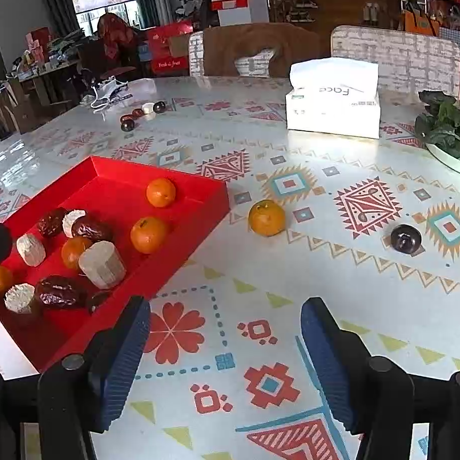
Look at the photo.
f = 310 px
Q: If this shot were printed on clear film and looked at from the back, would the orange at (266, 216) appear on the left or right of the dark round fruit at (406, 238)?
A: right
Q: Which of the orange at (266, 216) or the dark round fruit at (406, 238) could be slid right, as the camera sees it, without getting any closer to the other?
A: the dark round fruit
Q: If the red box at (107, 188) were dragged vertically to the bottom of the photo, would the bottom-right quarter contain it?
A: no
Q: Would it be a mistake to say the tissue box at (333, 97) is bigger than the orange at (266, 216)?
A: no
